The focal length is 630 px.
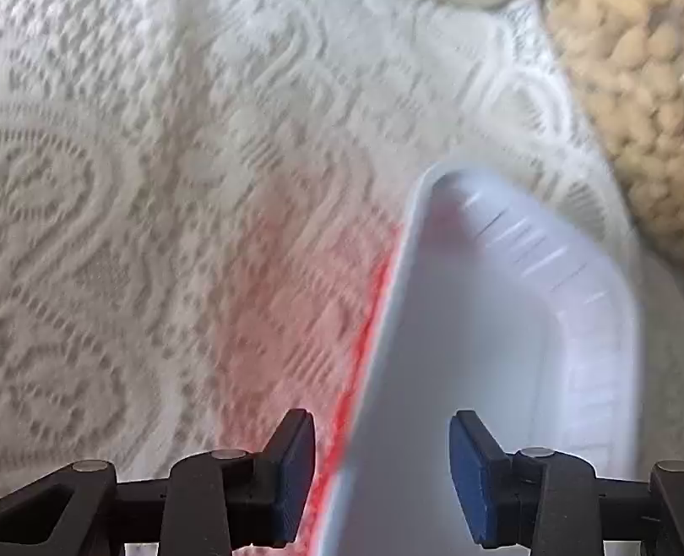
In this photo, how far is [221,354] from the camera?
0.661ft

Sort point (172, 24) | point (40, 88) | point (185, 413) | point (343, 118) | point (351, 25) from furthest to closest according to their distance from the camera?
1. point (351, 25)
2. point (343, 118)
3. point (172, 24)
4. point (40, 88)
5. point (185, 413)

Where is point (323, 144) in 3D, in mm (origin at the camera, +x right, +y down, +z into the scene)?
(-8, -54, 256)

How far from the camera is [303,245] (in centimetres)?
23.4

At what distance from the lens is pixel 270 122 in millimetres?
247

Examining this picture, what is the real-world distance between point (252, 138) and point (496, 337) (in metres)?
0.119

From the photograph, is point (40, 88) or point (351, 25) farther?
point (351, 25)

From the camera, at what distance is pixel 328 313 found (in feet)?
0.745

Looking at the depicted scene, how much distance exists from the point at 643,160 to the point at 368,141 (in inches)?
5.79

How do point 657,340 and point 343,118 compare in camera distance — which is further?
point 657,340

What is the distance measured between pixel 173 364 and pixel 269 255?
5.5 cm

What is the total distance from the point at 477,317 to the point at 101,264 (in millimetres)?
127

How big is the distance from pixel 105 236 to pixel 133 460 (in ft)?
0.240

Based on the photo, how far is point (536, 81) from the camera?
32.4cm

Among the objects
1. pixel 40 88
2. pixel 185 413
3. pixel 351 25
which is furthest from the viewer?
pixel 351 25

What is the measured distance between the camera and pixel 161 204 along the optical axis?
0.696 ft

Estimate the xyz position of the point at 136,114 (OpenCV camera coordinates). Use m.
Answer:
(-0.077, -0.060, 0.221)

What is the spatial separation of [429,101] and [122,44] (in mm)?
149

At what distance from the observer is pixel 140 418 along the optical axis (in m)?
0.181

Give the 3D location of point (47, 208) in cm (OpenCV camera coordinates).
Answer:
(-9.8, -2.3, 19.3)

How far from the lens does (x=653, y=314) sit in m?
0.320

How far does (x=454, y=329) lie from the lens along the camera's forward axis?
20.9cm

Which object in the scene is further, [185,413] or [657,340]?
[657,340]
